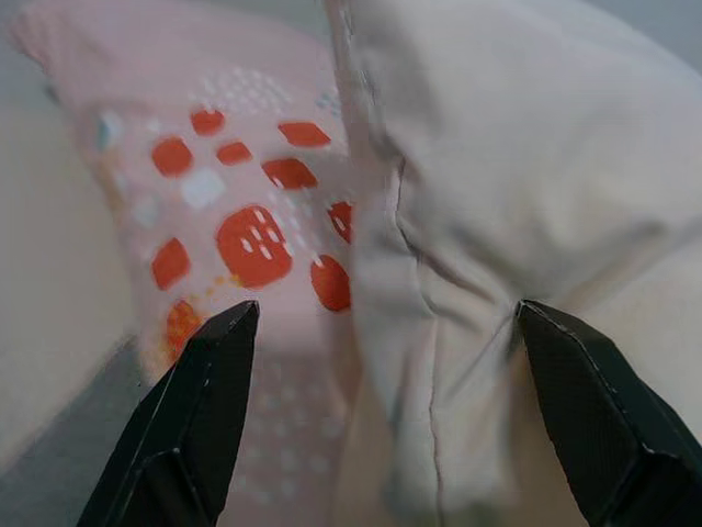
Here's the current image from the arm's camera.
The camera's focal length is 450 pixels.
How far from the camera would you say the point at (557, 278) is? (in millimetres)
The camera is separated from the point at (557, 278) by 107 millimetres.
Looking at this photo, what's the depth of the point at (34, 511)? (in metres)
The camera sees the point at (34, 511) at a depth of 0.247 metres.
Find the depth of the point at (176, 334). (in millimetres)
From the viewpoint of this photo, the point at (176, 334) is 205 millimetres away.
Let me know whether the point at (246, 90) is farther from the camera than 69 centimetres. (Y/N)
N
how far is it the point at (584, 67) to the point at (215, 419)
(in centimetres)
The actual distance between the point at (584, 67) and the point at (215, 419) is close to 11.1 centimetres.
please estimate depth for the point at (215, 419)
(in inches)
Along the camera's viewing axis, the point at (215, 419) is 3.2 inches out.
